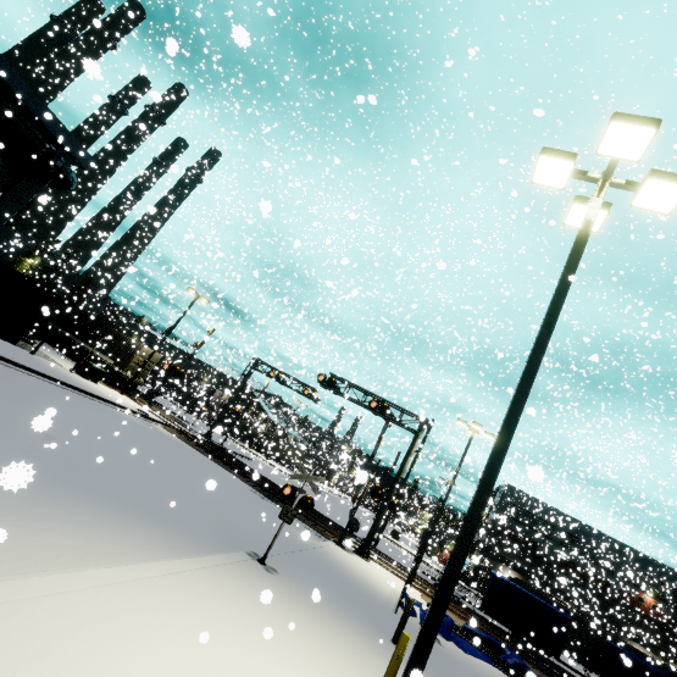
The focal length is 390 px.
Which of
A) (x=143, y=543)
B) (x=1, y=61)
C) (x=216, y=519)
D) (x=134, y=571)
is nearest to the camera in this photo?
(x=134, y=571)

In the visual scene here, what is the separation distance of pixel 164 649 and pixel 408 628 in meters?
11.2

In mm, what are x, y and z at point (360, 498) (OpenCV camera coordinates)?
(1314, 9189, 22971)

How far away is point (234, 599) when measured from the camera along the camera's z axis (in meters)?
8.19

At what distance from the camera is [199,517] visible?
43.4 feet

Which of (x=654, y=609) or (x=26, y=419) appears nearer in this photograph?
(x=26, y=419)

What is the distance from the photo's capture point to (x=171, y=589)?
7127mm

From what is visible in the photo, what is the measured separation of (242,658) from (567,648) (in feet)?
111

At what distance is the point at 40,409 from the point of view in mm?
14741

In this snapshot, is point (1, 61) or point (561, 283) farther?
point (1, 61)

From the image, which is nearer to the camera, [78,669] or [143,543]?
[78,669]

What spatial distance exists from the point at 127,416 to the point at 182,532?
16.2m

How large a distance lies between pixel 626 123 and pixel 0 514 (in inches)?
473

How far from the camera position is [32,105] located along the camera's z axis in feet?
60.2

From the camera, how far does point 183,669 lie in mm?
5354

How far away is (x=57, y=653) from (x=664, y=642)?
71.8m

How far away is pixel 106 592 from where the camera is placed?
597cm

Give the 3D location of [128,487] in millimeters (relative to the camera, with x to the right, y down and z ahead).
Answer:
(-6230, 4412, 12061)

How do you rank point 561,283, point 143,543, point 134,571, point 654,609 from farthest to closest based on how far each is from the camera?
point 654,609
point 143,543
point 134,571
point 561,283

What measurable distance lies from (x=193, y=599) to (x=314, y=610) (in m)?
4.21

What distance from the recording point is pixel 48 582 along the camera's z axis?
539cm

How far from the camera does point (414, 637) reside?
13.2 metres

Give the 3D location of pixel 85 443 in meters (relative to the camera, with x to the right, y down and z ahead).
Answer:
(-8.66, 3.58, 13.89)
